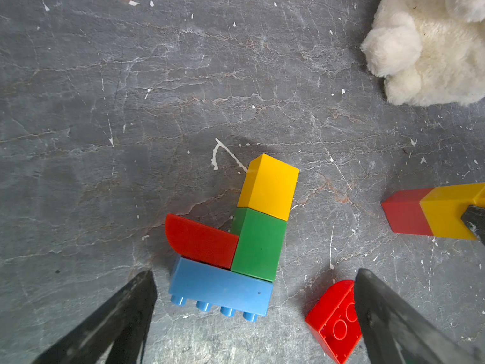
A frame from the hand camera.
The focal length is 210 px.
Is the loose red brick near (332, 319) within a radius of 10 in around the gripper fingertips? Yep
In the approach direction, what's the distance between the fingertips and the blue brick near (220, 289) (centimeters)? 2.3
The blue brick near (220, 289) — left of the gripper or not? Yep
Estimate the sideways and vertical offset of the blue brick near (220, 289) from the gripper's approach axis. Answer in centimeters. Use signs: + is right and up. -2.1, -3.6
